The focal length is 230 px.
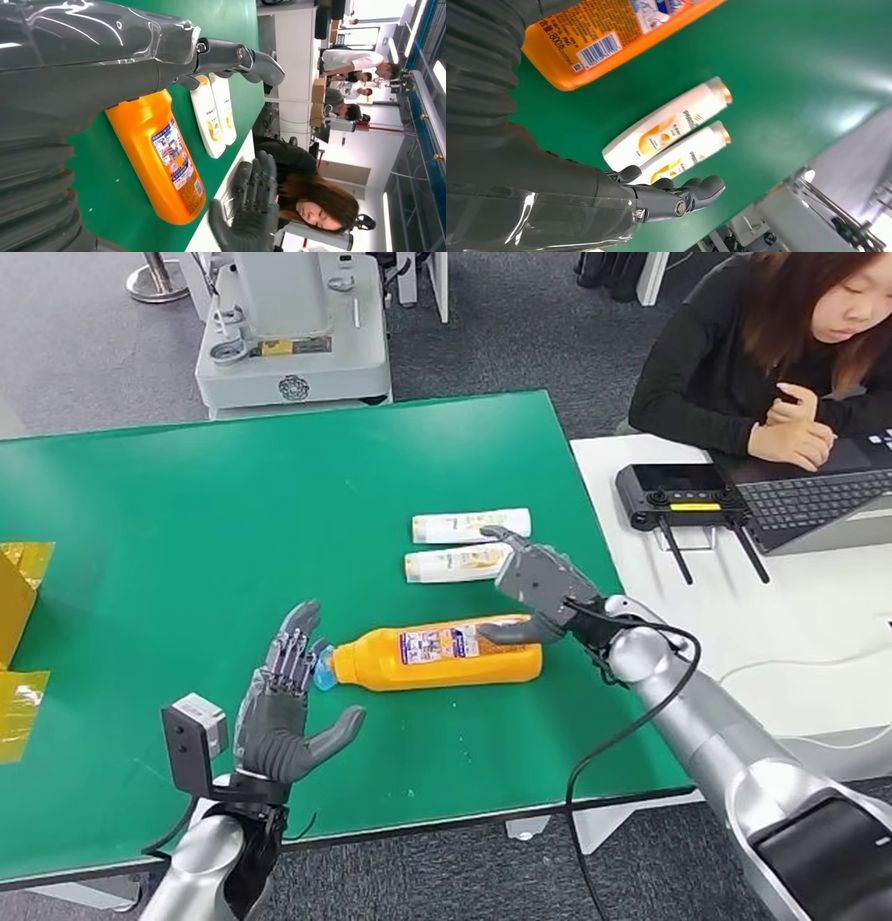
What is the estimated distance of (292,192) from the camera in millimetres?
1047

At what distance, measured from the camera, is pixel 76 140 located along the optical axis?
0.240 m

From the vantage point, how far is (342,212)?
0.972m

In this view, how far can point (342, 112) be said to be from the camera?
8.755 feet
